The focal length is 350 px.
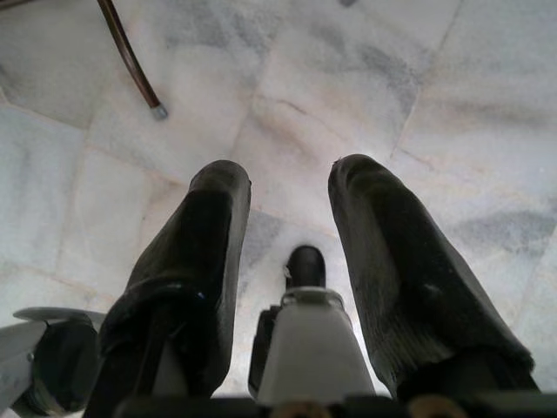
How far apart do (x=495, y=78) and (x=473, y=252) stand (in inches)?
12.61

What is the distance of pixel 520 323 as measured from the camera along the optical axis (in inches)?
25.53

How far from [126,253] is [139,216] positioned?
77mm

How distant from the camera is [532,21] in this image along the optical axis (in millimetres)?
635

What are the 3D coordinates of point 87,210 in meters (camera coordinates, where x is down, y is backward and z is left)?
(0.008, -0.676, 0.373)

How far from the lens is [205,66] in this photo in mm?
660

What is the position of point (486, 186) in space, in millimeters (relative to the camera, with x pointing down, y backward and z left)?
(-36, -647, -381)

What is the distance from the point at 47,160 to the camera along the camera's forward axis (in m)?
0.678

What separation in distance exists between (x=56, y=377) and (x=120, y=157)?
44.7cm

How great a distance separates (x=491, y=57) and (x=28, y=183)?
35.75 inches

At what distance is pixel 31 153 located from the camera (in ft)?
2.231

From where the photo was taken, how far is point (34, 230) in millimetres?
683

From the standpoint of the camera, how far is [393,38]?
0.646 metres

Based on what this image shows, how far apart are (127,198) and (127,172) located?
0.050 metres

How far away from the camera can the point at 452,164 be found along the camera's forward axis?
648 millimetres

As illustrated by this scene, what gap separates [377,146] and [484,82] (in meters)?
0.227

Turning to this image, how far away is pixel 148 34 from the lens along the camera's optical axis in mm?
666

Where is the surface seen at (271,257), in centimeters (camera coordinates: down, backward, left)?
(9.6, -66.1, 1.5)
